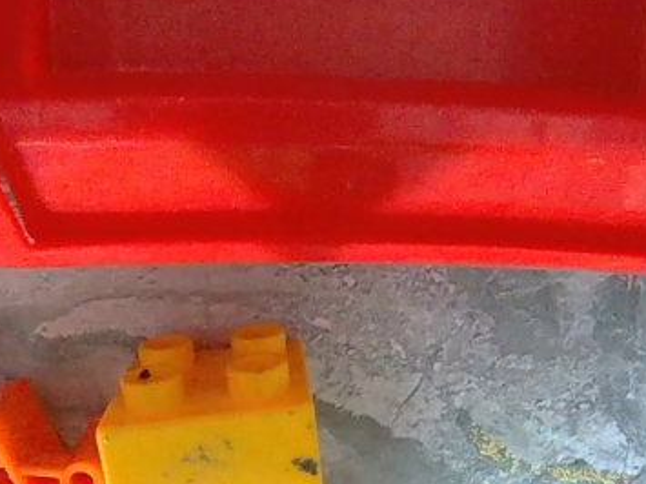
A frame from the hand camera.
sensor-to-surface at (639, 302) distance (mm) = 135
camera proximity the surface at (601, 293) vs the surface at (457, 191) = surface at (457, 191)
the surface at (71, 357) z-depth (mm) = 128
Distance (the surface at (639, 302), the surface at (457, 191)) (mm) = 67
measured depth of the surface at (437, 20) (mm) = 121
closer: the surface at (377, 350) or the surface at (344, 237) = surface at (344, 237)
